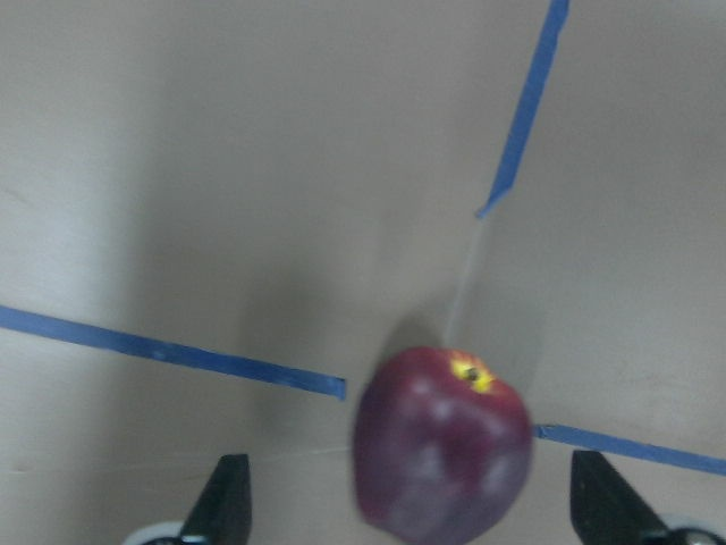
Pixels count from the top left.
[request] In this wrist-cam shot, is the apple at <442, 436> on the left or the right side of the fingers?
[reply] Right
